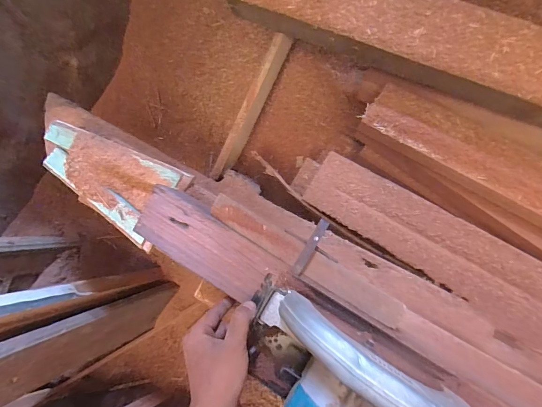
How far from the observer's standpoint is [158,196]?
46.3cm

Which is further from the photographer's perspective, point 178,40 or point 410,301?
point 178,40

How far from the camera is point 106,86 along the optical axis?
46.16 inches

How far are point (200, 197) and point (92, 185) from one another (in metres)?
0.181

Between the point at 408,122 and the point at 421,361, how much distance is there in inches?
16.35

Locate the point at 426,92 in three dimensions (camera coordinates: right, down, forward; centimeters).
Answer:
(30.4, -21.8, 66.6)

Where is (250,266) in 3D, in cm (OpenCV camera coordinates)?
(-2.6, 8.1, 43.6)

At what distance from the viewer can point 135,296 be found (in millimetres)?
893

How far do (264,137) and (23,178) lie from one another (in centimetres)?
70.9

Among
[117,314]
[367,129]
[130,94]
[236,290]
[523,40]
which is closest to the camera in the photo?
[236,290]

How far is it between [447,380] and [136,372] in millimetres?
1027

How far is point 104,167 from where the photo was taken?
56.5cm

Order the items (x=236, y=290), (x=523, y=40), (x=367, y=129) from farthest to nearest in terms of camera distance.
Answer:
1. (x=367, y=129)
2. (x=523, y=40)
3. (x=236, y=290)

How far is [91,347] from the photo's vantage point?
822 millimetres

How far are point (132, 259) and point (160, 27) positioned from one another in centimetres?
82.6

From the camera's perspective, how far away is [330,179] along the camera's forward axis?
645mm

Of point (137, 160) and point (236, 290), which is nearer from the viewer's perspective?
point (236, 290)

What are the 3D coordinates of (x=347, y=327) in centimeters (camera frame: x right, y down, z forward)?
(9.3, 15.0, 41.4)

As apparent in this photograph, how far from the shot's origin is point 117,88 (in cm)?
119.7

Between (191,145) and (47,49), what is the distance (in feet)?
1.543

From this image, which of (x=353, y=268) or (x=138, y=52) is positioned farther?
(x=138, y=52)

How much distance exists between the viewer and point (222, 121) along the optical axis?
100.9cm

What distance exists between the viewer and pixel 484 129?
0.643 meters
